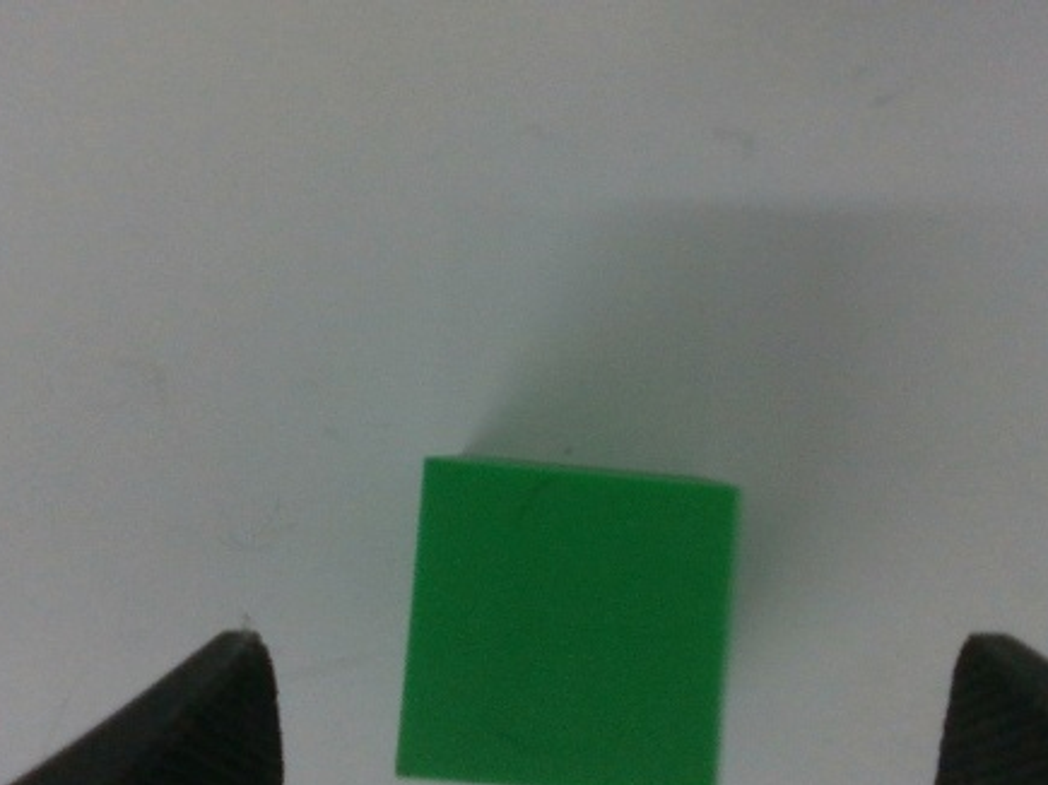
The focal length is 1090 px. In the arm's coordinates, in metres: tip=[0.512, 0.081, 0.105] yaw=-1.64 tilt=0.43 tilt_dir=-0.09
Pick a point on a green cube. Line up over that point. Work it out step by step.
Green cube: at (567, 629)
Where the gripper would land: (584, 676)
Gap right in the image ≈ -0.002 m
Gap up in the image ≈ 0.007 m
Image right, in the arm's axes = (cos(yaw), sin(yaw)) = (cos(-1.64), sin(-1.64)) = (-0.069, -0.998)
Image up, in the arm's axes = (-sin(yaw), cos(yaw)) = (0.998, -0.069)
Move = gap right × image right + gap up × image up = -0.002 × (-0.069, -0.998) + 0.007 × (0.998, -0.069) = (0.007, 0.002) m
Target = tip + move = (0.512, 0.081) + (0.007, 0.002) = (0.519, 0.083) m
Distance to move = √(0.007² + 0.002²) = 0.007 m
Lined up before the move (within 0.02 m)? 0.007 < 0.02, so yes
